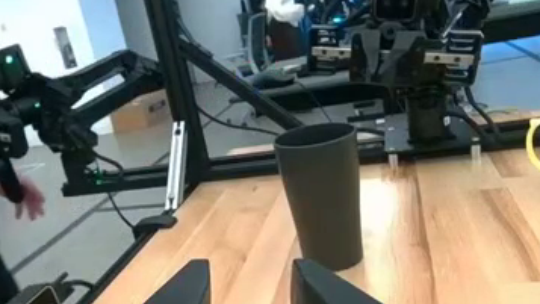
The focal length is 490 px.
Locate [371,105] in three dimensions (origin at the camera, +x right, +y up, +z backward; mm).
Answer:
(236, 109, -1213)

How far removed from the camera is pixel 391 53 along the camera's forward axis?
54.4 cm

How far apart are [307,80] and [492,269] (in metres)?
0.825

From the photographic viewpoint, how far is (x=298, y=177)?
1.495ft

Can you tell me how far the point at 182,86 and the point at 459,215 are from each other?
441mm

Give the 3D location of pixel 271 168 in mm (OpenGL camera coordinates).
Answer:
(0, -28, -787)

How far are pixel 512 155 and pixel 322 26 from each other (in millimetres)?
316

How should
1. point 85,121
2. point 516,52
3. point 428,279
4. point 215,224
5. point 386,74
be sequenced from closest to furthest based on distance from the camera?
point 428,279 < point 386,74 < point 215,224 < point 85,121 < point 516,52

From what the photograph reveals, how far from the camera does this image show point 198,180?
0.815 metres

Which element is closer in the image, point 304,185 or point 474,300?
point 474,300

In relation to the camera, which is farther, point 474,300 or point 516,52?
point 516,52

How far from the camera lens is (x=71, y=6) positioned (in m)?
4.587

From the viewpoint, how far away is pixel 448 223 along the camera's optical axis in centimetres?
53.3

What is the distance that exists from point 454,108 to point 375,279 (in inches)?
15.59

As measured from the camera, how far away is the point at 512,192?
0.578m

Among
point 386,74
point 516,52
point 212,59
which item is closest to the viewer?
point 386,74

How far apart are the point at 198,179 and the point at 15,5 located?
4.373 metres

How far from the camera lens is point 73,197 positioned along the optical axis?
0.885 metres

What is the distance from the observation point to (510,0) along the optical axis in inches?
44.65

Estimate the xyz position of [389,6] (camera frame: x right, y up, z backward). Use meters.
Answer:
(0.128, 0.157, -0.569)

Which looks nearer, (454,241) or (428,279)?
(428,279)

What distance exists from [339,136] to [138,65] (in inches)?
18.65

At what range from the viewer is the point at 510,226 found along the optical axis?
505 millimetres
